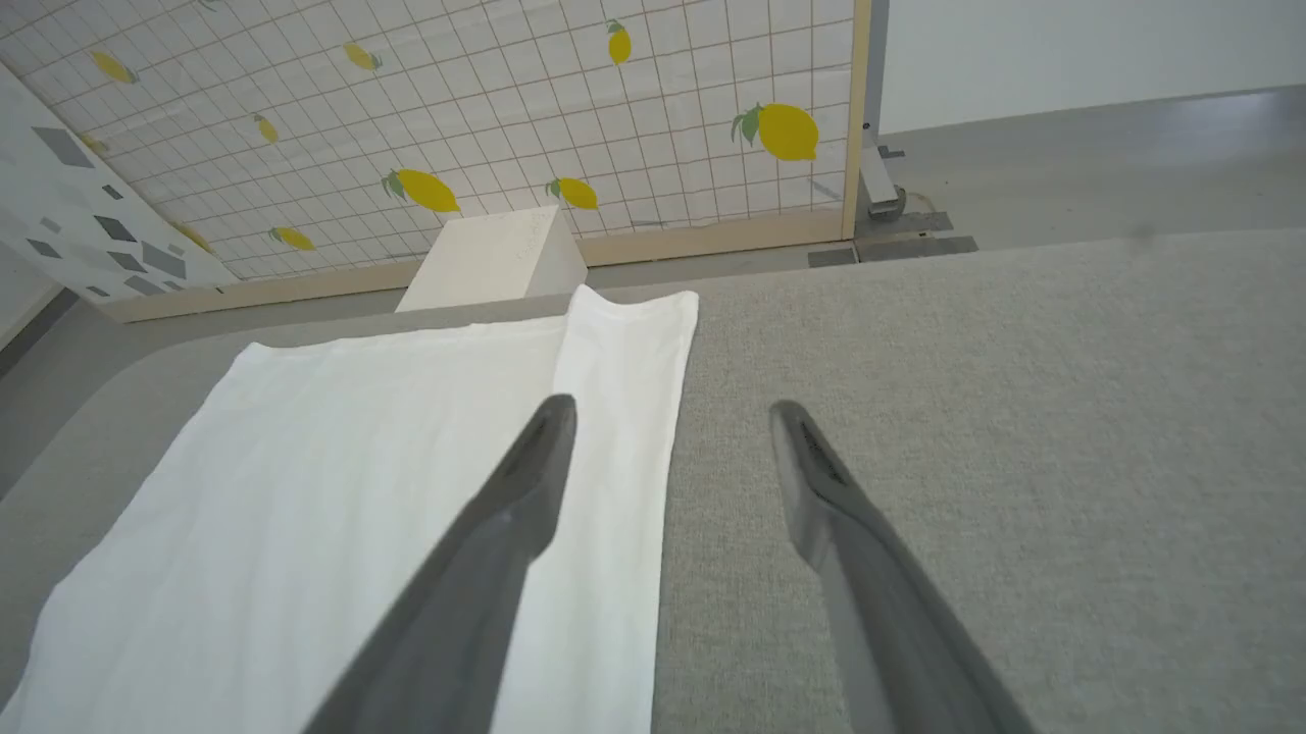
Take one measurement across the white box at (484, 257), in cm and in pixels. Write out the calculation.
True size ≈ 25.5 cm
Endpoints: (422, 264), (577, 247)
Size in the image = √((577 − 422)² + (264 − 247)²) = 156 px
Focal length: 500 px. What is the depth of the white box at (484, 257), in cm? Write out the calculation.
Depth = focal length × true size / size in the image = 500 × 25.5 / 156 = 81.7 cm
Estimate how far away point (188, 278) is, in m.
1.098
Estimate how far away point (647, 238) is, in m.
0.870
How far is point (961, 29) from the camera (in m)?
0.720
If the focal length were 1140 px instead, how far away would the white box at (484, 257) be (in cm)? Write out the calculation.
Depth = focal length × true size / size in the image = 1140 × 25.5 / 156 = 186.3 cm
